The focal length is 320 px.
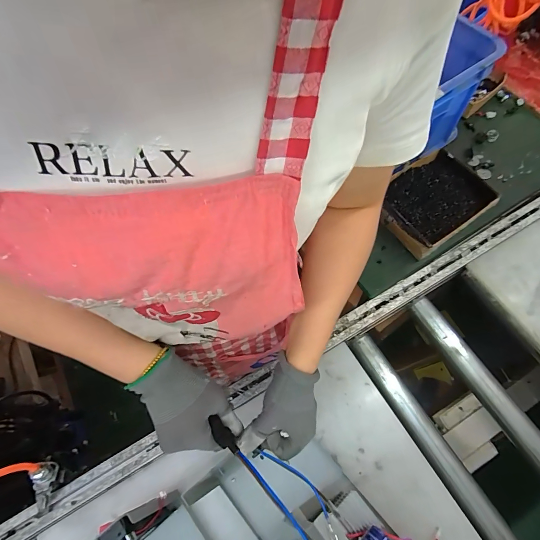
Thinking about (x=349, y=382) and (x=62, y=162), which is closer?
(x=62, y=162)

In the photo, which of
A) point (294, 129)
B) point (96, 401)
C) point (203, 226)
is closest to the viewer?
point (294, 129)

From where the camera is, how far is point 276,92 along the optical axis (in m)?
0.17

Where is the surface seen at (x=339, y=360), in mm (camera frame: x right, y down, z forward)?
(131, 169, 565)

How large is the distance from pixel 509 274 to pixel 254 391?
1.803ft

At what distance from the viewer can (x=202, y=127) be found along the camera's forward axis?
18.1cm

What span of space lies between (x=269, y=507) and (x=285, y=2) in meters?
0.58

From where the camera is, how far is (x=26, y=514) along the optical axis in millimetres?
507

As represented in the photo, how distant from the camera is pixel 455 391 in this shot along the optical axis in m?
1.08

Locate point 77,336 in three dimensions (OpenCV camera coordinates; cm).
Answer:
(-19.3, 7.0, 33.3)

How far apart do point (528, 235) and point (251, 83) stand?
2.345 ft

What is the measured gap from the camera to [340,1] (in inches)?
6.12

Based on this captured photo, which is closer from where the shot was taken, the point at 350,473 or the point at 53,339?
the point at 53,339

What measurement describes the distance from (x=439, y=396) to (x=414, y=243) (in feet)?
2.65

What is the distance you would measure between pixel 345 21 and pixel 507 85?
37.88 inches

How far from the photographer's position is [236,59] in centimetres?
16.7

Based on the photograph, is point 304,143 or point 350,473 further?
point 350,473

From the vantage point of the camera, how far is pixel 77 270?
0.697ft

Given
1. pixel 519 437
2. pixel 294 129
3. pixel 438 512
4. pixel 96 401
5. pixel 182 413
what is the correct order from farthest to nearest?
pixel 96 401 > pixel 519 437 > pixel 438 512 > pixel 182 413 > pixel 294 129

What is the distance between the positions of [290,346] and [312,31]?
286 mm

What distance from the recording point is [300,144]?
0.19 meters

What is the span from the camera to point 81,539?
0.48m

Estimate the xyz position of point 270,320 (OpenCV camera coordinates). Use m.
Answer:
(0.002, 0.049, 0.292)
